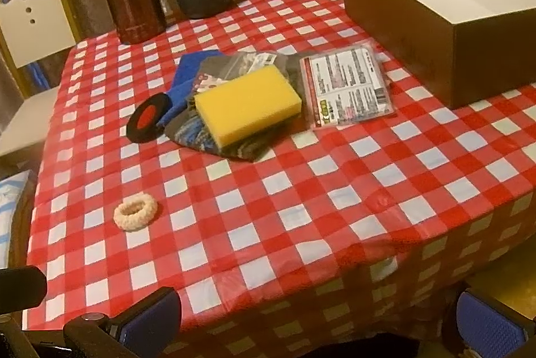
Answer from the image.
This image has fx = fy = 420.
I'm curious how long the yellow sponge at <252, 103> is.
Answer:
0.111 meters.
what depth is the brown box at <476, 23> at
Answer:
0.419 meters.
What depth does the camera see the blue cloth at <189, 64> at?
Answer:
0.626 meters.
